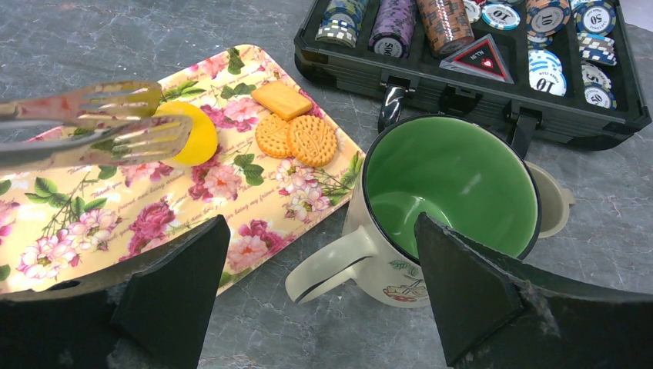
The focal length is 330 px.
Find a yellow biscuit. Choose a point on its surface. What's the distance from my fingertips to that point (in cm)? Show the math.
Where the fingertips would meet: pixel (321, 223), depth ≈ 15.0 cm
Yellow biscuit: pixel (311, 134), depth ≈ 29.7 cm
Forward = object depth - fingertip depth = 29.7 - 15.0 = 14.7 cm
Right of the fingertips ≈ -1.0 cm
Down from the fingertips ≈ -6.2 cm
Distance = √(forward² + right² + down²) = √(14.7² + (-1.0)² + (-6.2)²) = 16.0 cm
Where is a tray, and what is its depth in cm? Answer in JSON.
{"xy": [87, 215], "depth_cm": 27.1}
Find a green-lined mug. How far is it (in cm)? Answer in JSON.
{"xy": [443, 169], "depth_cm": 24.4}
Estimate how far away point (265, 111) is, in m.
0.33
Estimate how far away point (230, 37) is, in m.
0.39
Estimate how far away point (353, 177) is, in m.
0.30
